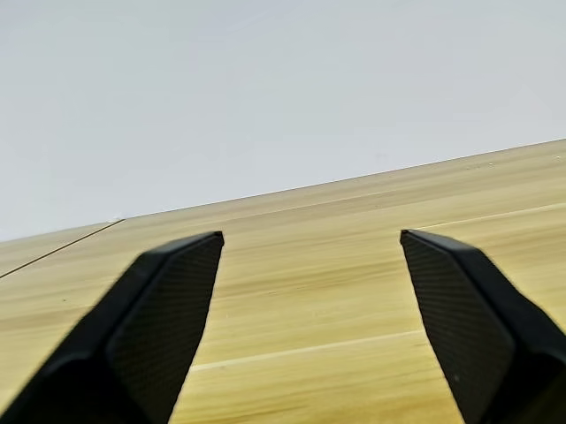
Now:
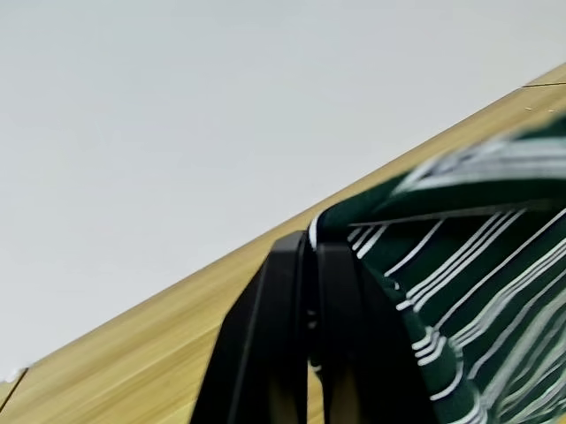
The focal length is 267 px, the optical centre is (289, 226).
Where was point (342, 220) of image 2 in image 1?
moved
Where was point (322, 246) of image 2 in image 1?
on the gripper
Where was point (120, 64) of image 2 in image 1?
out of view
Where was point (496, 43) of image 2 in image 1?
out of view
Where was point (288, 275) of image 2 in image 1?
on the gripper
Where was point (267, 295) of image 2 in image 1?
on the gripper
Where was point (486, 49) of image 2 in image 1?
out of view
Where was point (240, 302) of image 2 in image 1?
on the gripper
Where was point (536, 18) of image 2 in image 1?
out of view
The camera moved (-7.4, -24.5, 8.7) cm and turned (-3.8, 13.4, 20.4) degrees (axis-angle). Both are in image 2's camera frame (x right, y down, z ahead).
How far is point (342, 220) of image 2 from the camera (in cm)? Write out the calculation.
Match in image 1: it moved, so can't triangulate
Estimated depth ≈ 9.4 cm
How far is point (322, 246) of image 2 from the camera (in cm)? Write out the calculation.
Match in image 1: it moves with the camera, so can't triangulate
Estimated depth ≈ 8.2 cm
